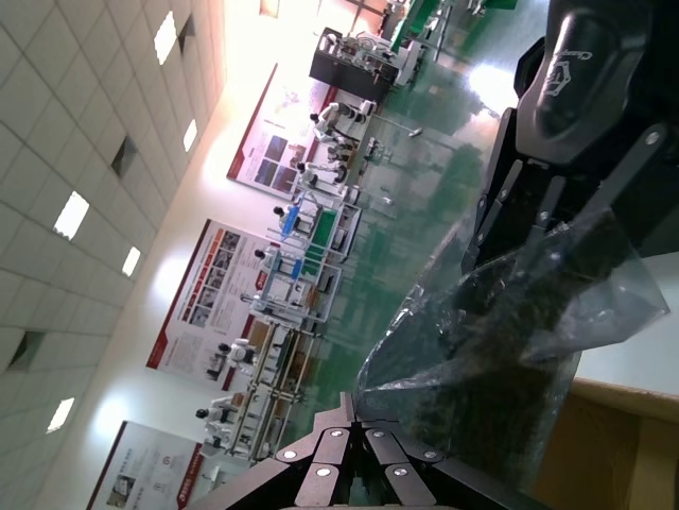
Camera-wise, the spot at (435, 87) or the spot at (641, 413), which is closer?
spot at (641, 413)
Which one's nearer, the spot at (277, 185) or the spot at (127, 58)?
spot at (127, 58)
Estimate the distance that separates the spot at (641, 413) and the spot at (210, 213). Measure in feet. Number only.
26.6
Between the spot at (210, 213) and the spot at (463, 128), which is nearer the lens?
spot at (463, 128)
Quick one: depth of the spot at (439, 223)? Measure in feet. Number only.
11.8
Measure the straight-line distance from the spot at (463, 128) to the spot at (439, 223). Measure in feet. Number only.
3.3
